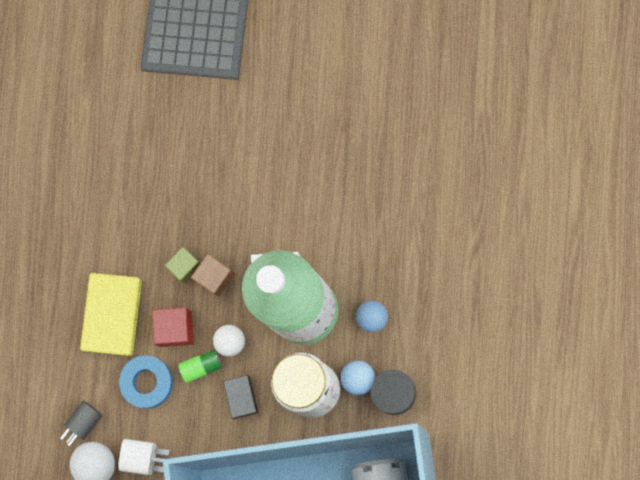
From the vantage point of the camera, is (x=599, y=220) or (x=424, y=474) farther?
(x=599, y=220)

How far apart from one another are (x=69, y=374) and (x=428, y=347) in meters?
0.465

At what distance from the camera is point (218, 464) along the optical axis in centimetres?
248.6

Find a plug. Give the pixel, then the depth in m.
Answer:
[82, 422], 2.564 m

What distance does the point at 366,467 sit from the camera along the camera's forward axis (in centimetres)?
247.5

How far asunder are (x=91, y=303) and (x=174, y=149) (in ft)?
0.753

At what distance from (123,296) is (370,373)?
0.334 meters

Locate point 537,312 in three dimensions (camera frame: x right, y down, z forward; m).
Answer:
(0.275, 0.092, 2.546)

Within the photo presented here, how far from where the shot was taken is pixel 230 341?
254.6 centimetres

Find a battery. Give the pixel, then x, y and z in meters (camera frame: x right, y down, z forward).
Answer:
(200,365), at (-0.152, 0.159, 2.559)

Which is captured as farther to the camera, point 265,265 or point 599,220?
point 599,220

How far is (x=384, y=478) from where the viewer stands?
8.099 ft

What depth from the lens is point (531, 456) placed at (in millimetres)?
2520

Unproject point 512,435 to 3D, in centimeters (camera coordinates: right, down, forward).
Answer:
(24.1, 24.5, 252.6)

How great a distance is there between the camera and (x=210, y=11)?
264.0 cm

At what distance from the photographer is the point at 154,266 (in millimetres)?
2612

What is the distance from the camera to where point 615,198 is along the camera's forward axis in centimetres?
255.6

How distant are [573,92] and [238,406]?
1.924 ft
